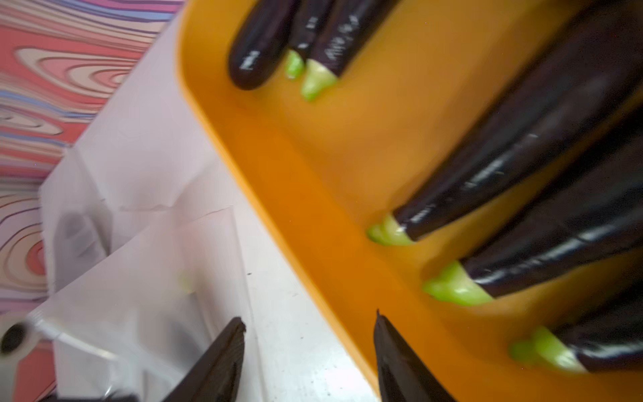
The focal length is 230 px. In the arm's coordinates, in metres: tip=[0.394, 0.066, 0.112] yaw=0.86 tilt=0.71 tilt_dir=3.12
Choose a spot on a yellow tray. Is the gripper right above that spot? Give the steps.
Yellow tray: pixel (329, 161)
Going straight down, the gripper lands at: (338, 304)
Error right in the picture ≈ -0.032 m
Error up in the picture ≈ 0.088 m
Picture right, in the arm's axes = (cos(yaw), sin(yaw)) = (cos(0.86), sin(0.86)) = (0.652, 0.758)
Picture up, in the arm's axes = (-sin(yaw), cos(yaw)) = (-0.758, 0.652)
Move = error right · picture right + error up · picture up = -0.032 · (0.652, 0.758) + 0.088 · (-0.758, 0.652) = (-0.088, 0.033) m
Target = tip + move = (0.394, 0.066) + (-0.088, 0.033) = (0.306, 0.099) m
Length of the move = √((-0.088)² + 0.033²) = 0.094 m
Lined up (within 0.02 m)? 0.094 ≥ 0.02, so no
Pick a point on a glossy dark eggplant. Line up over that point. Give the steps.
Glossy dark eggplant: pixel (356, 18)
Going straight down, the gripper lands at: (338, 304)
Error right in the picture ≈ 0.002 m
Error up in the picture ≈ 0.173 m
Picture right, in the arm's axes = (cos(yaw), sin(yaw)) = (cos(0.86), sin(0.86)) = (0.652, 0.758)
Picture up, in the arm's axes = (-sin(yaw), cos(yaw)) = (-0.758, 0.652)
Move = error right · picture right + error up · picture up = 0.002 · (0.652, 0.758) + 0.173 · (-0.758, 0.652) = (-0.130, 0.114) m
Target = tip + move = (0.394, 0.066) + (-0.130, 0.114) = (0.264, 0.180) m
Length of the move = √((-0.130)² + 0.114²) = 0.173 m
Lined up already (within 0.02 m)? 0.173 ≥ 0.02, so no
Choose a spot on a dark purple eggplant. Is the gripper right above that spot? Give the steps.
Dark purple eggplant: pixel (260, 42)
Going straight down, the gripper lands at: (338, 304)
Error right in the picture ≈ -0.085 m
Error up in the picture ≈ 0.186 m
Picture right, in the arm's axes = (cos(yaw), sin(yaw)) = (cos(0.86), sin(0.86)) = (0.652, 0.758)
Picture up, in the arm's axes = (-sin(yaw), cos(yaw)) = (-0.758, 0.652)
Move = error right · picture right + error up · picture up = -0.085 · (0.652, 0.758) + 0.186 · (-0.758, 0.652) = (-0.196, 0.057) m
Target = tip + move = (0.394, 0.066) + (-0.196, 0.057) = (0.198, 0.123) m
Length of the move = √((-0.196)² + 0.057²) = 0.204 m
Lined up (within 0.02 m)? 0.204 ≥ 0.02, so no
